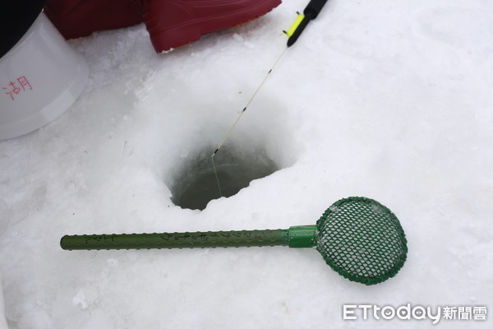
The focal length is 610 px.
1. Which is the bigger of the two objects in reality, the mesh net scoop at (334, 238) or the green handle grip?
mesh net scoop
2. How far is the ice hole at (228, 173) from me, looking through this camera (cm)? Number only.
112.0
